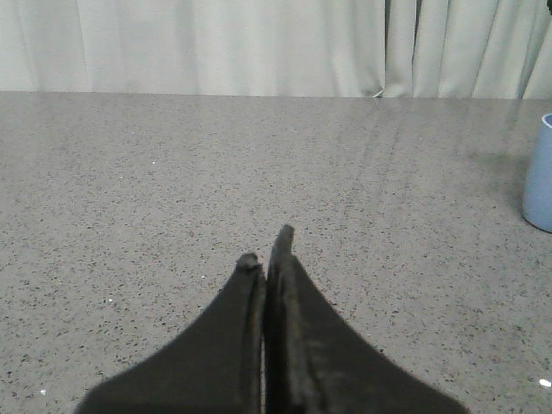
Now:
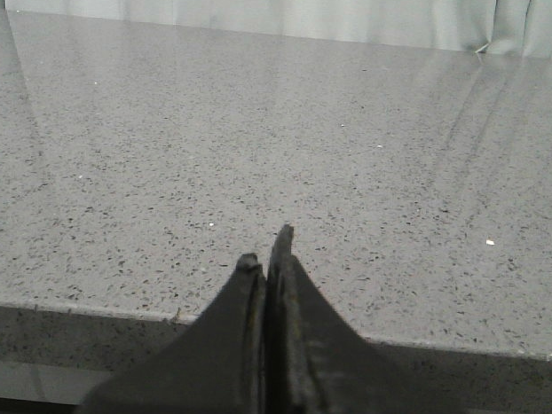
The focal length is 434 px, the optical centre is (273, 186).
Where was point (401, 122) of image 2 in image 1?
[305, 200]
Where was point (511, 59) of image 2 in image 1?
[404, 100]
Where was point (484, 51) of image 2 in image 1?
[380, 96]
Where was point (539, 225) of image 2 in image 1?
[407, 307]
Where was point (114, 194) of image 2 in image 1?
[46, 334]
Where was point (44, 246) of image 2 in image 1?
out of view
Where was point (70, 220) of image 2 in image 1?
[9, 373]
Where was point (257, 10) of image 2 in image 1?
[172, 73]
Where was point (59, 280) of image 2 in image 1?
out of view
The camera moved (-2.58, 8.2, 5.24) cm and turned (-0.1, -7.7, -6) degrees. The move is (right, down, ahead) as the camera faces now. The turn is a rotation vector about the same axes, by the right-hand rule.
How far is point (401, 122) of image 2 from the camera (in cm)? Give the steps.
Match in image 1: (305, 200)
Lens distortion: small
With the camera's turn undone = (305, 200) rotated by (0.1, 7.7, 6) degrees = (363, 206)
Shift in y = 206 - 122 = 84 px
Pixels from centre = 206 - 186 = 20 px
Depth = (focal length * move down - pixels from centre * move ahead) / shift = (434 * 8.2 - 20 * 5.24) / 84 = (3558.8 - 104.8) / 84 = 3454 / 84 = 41.1 cm
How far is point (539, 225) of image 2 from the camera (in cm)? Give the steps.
Match in image 1: (407, 307)
Lens distortion: small
With the camera's turn undone = (407, 307) rotated by (0.1, 7.7, 6) degrees = (459, 329)
Shift in y = 329 - 225 = 104 px
Pixels from centre = 329 - 186 = 143 px
Depth = (focal length * move down - pixels from centre * move ahead) / shift = (434 * 8.2 - 143 * 5.24) / 104 = (3558.8 - 749.32) / 104 = 2809.48 / 104 = 27.0 cm
